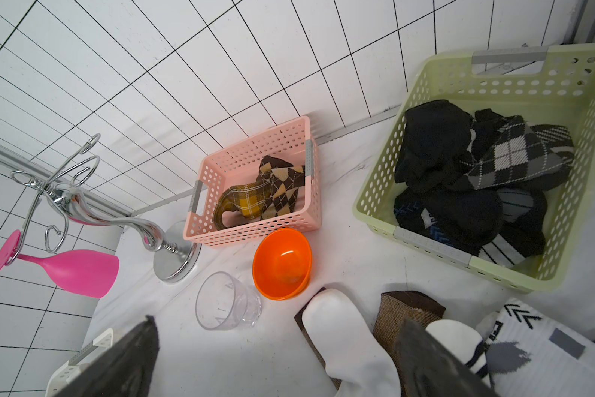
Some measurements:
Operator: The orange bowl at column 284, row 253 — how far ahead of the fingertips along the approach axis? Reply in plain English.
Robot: The axial distance from the jaws to the orange bowl at column 284, row 253 is 30.0 cm.
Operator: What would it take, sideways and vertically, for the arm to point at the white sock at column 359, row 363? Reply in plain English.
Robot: To aim the arm at the white sock at column 359, row 363, jog it 9.5 cm to the right and 21.5 cm down.
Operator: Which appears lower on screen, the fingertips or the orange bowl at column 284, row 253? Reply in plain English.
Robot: In the 2D image, the fingertips appear lower than the orange bowl at column 284, row 253.
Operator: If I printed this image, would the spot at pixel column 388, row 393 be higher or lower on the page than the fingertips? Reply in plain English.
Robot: In the image, the spot at pixel column 388, row 393 appears lower than the fingertips.
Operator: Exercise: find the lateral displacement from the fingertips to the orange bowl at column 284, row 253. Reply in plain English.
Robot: The lateral move that lines the hand up with the orange bowl at column 284, row 253 is 0.9 cm to the right.
